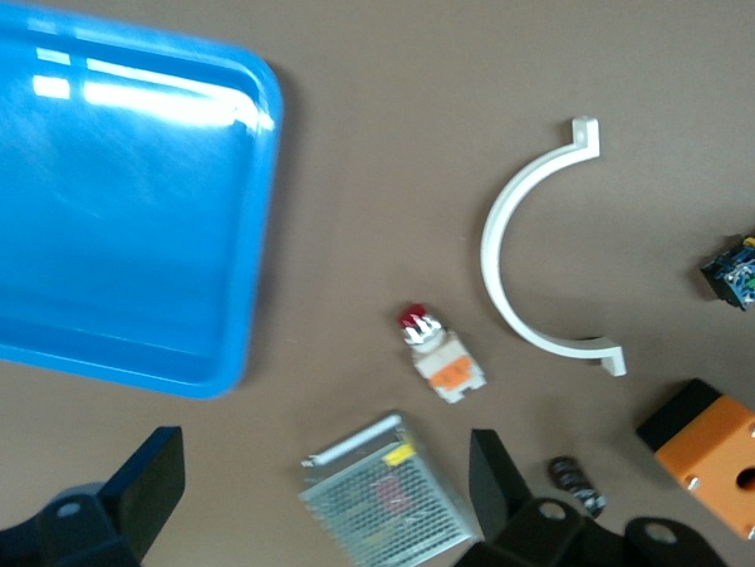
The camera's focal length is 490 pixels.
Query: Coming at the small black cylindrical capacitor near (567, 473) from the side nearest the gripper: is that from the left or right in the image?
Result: left
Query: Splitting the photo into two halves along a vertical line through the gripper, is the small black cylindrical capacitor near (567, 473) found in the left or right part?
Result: right
